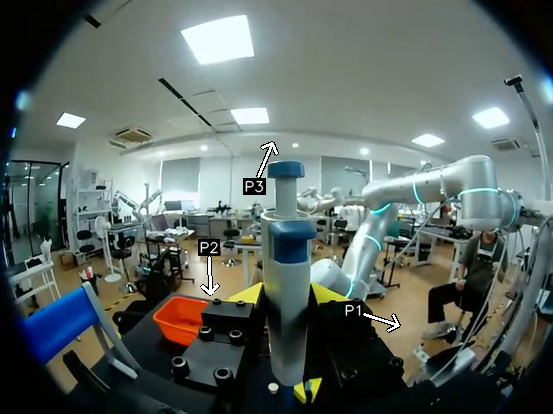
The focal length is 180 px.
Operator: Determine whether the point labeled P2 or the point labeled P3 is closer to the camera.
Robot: point labeled P2
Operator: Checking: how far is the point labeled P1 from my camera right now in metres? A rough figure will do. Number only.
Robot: 1.3
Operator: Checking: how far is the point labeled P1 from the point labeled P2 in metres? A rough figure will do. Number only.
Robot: 2.2
